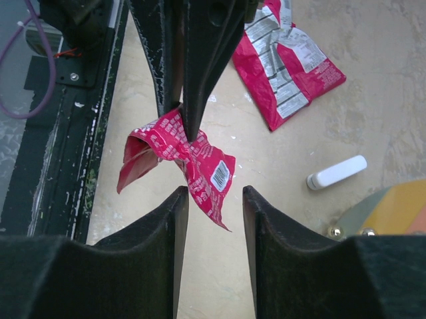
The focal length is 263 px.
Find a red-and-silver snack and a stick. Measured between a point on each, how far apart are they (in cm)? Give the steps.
Red-and-silver snack: pixel (288, 63), depth ≈ 47.9 cm
Stick: pixel (337, 172), depth ≈ 44.8 cm
Gap across the image ≈ 21.3 cm
Depth gap = 47.9 − 44.8 = 3.1 cm
Straight-line distance = √(gap across the image² + depth gap²) = √(21.3² + 3.1²) = 21.5 cm
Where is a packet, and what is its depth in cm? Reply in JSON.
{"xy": [193, 159], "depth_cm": 13.7}
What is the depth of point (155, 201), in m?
0.44
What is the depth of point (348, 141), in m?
0.51
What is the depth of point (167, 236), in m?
0.09
